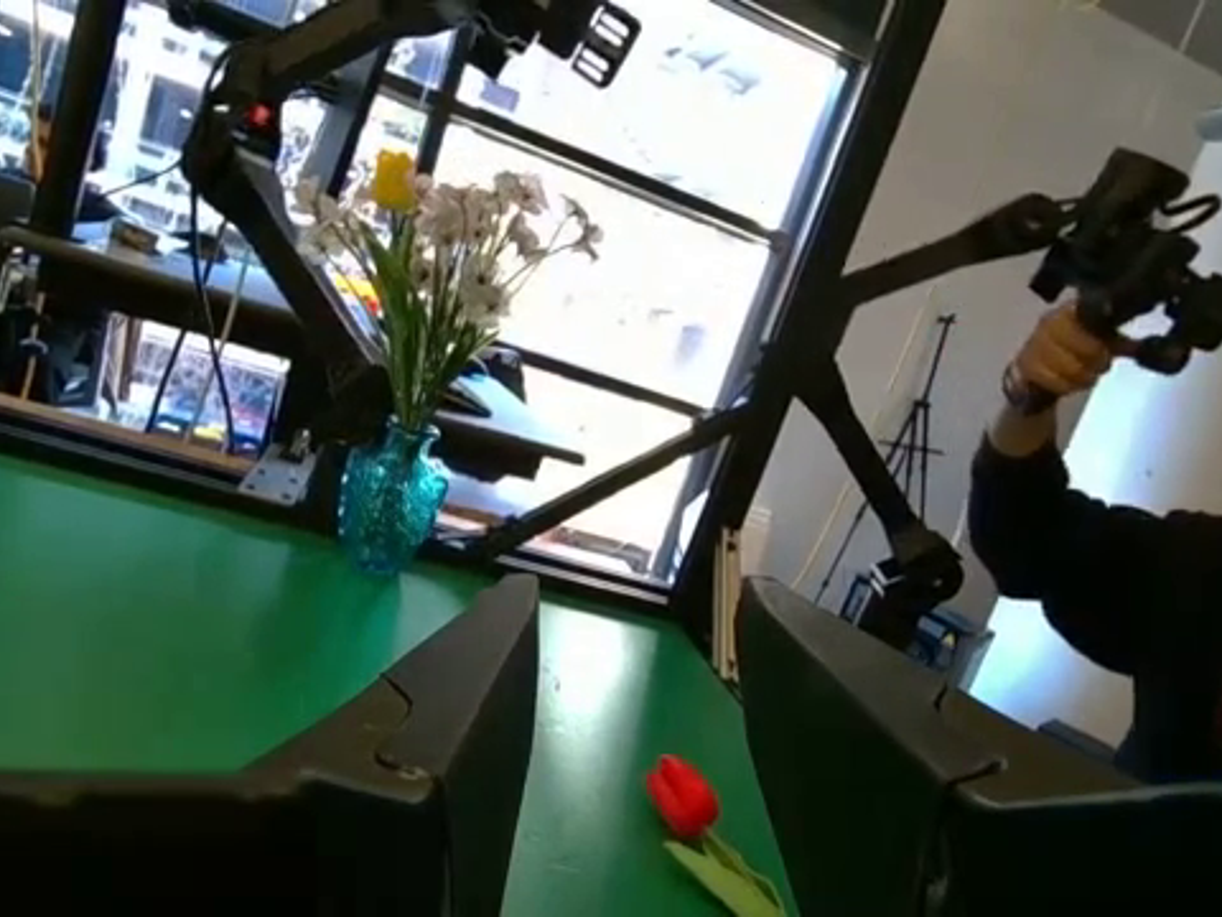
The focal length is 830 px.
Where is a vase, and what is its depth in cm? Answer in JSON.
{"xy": [393, 485], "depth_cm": 72.8}
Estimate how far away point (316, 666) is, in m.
0.55
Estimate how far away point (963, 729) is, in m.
0.07
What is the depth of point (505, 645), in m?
0.08
